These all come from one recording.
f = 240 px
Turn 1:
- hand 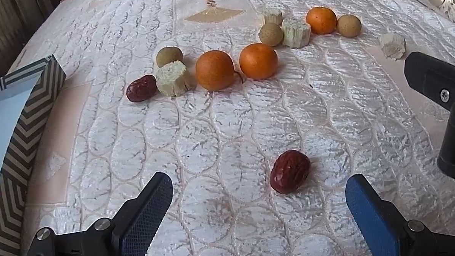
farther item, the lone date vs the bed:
the bed
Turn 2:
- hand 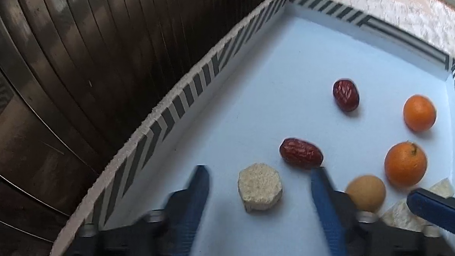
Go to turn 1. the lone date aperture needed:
0.022 metres
